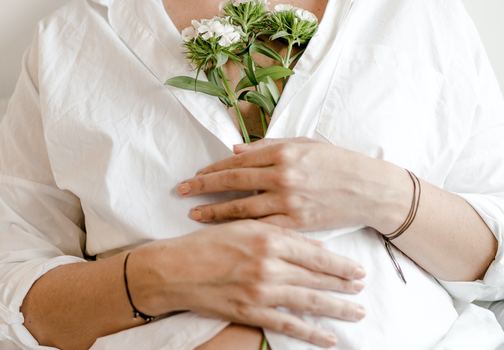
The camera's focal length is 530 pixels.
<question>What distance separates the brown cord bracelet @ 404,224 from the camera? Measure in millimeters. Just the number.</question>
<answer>406</answer>
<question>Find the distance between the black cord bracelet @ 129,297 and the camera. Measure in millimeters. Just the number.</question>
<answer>391</answer>
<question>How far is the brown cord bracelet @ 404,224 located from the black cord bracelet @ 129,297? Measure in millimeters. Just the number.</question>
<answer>215</answer>
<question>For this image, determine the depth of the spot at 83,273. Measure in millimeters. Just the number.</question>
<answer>417</answer>
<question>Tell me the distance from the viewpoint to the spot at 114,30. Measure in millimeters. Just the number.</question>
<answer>472</answer>
